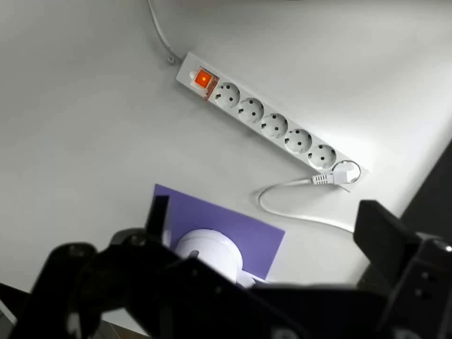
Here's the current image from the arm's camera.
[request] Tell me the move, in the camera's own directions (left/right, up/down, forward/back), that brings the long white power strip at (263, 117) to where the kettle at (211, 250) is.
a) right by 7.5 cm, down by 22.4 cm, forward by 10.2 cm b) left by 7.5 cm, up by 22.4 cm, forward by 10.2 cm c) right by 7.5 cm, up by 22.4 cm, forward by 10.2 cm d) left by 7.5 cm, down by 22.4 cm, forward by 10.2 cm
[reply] d
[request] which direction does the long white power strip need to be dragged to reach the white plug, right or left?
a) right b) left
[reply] a
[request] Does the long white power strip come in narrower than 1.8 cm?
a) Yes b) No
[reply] b
